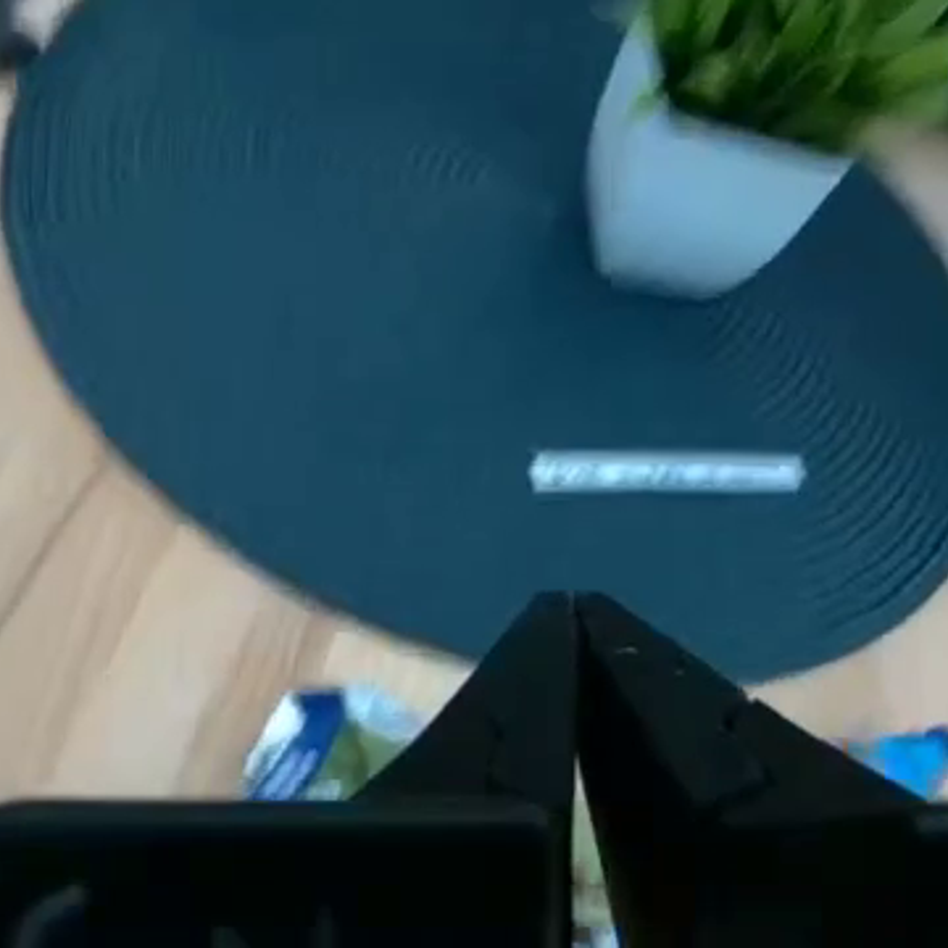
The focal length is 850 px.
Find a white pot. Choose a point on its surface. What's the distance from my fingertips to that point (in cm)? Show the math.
Where the fingertips would meet: pixel (572, 623), depth ≈ 10.9 cm
White pot: pixel (709, 188), depth ≈ 25.8 cm
Forward = object depth − fingertip depth = 25.8 − 10.9 = 14.9 cm
Right of the fingertips ≈ 5.7 cm
Down from the fingertips ≈ -10.7 cm
Total distance = √(forward² + right² + down²) = √(14.9² + 5.7² + (-10.7)²) = 19.2 cm
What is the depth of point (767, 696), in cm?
22.4
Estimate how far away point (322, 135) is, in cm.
28.0
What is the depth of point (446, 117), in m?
0.30
